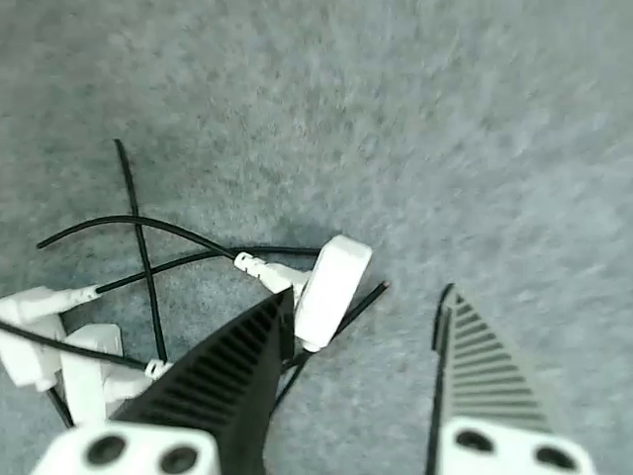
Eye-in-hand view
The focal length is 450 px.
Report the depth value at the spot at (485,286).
209 mm
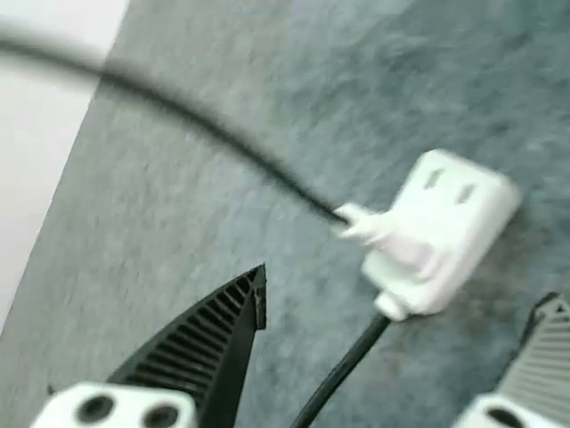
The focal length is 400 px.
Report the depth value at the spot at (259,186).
222 mm
